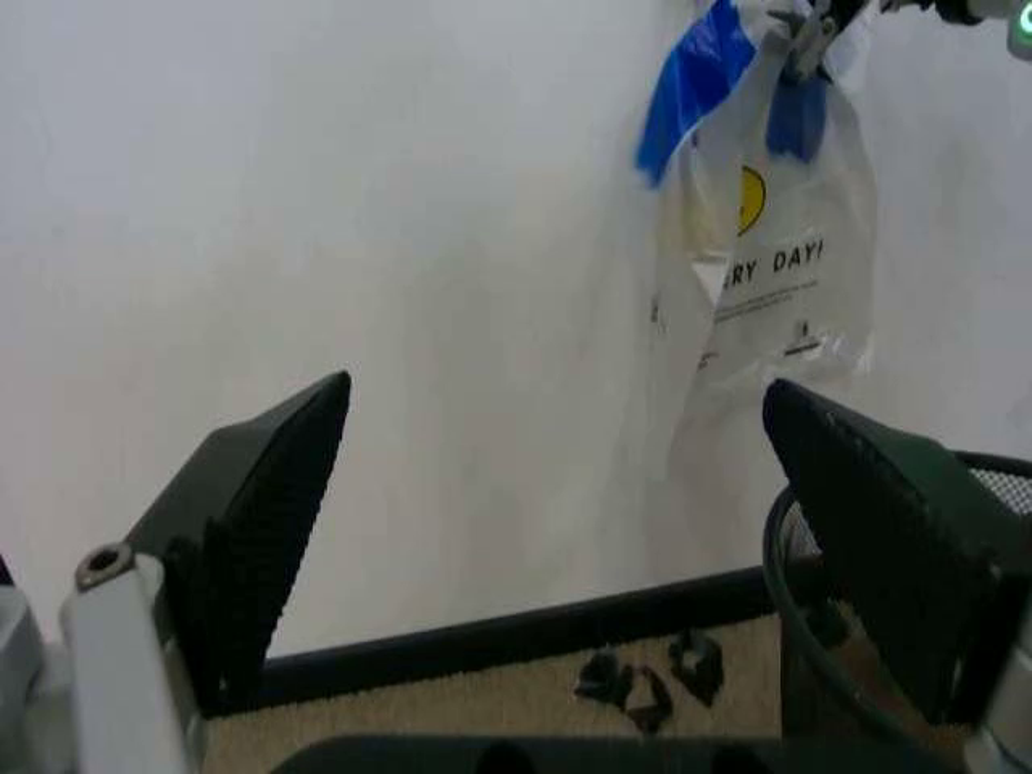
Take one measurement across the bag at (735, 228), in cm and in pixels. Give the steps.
True size ≈ 21.4 cm
Edges: (659, 232), (874, 223)
Size in the image = √((874 − 659)² + (232 − 223)²) = 215 px
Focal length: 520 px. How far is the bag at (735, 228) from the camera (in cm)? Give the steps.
Depth = focal length × true size / size in the image = 520 × 21.4 / 215 = 51.8 cm
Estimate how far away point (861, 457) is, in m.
0.093
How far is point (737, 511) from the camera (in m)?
0.590
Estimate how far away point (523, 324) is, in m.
0.520
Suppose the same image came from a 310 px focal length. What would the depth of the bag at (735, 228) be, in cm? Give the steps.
Depth = focal length × true size / size in the image = 310 × 21.4 / 215 = 30.9 cm
